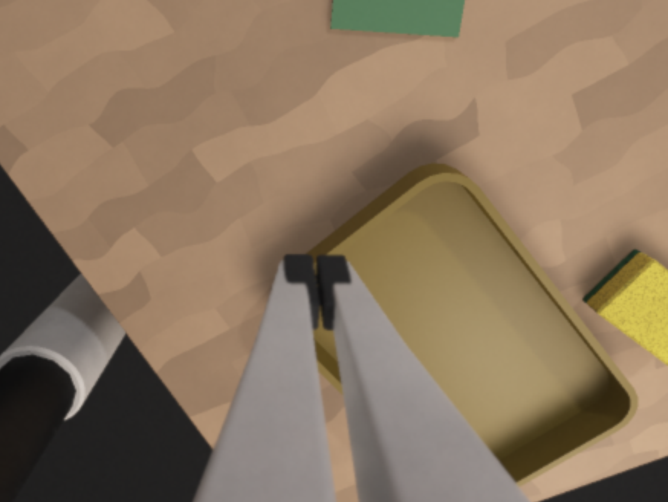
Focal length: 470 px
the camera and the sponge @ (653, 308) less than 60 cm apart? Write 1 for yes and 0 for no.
1
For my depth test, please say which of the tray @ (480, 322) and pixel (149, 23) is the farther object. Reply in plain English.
The tray @ (480, 322) lies farther out.
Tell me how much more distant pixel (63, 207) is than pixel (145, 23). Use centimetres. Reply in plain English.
Approximately 5.2 cm.
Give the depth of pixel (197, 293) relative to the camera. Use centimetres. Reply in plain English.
Depth: 43.0 cm.
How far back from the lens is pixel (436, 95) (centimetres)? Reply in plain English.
Approximately 37.6 cm.
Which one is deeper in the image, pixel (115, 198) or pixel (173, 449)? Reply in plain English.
I think pixel (173, 449).
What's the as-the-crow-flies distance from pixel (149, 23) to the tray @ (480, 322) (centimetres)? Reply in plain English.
approx 38.7 cm
